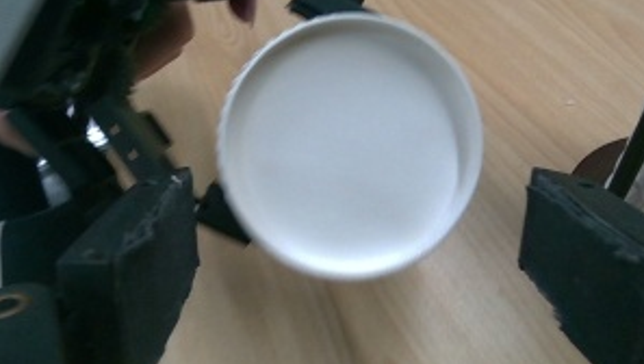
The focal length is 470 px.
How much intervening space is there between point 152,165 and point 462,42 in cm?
23.6

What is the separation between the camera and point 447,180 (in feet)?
0.482

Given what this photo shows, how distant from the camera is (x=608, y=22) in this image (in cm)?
30.9

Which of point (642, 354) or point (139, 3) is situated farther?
point (139, 3)

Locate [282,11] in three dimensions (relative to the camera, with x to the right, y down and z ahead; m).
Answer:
(-0.031, -0.137, 0.373)

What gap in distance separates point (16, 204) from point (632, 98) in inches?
18.35

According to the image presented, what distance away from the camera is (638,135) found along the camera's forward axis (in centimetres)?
15.3

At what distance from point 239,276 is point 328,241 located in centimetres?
8.9

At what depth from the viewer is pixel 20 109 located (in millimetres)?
147

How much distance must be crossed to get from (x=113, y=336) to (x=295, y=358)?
0.137 metres

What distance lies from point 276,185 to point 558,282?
84 mm

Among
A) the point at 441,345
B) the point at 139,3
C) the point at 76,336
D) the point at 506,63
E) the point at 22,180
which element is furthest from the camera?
the point at 22,180

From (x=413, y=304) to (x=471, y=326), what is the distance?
24 millimetres

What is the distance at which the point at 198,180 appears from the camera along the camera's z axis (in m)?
0.265

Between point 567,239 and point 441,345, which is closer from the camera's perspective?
point 567,239

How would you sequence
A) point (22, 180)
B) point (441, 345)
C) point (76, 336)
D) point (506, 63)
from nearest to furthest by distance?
point (76, 336) → point (441, 345) → point (506, 63) → point (22, 180)

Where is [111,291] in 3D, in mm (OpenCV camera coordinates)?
(-28, 15, 64)

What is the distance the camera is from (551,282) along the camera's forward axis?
8.8cm

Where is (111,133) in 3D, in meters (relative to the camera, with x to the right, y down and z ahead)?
(-0.069, -0.016, 0.154)

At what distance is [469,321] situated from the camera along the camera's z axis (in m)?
0.192

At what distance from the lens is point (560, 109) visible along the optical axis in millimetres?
263

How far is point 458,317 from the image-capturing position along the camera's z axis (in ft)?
0.636

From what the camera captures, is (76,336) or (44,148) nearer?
(76,336)
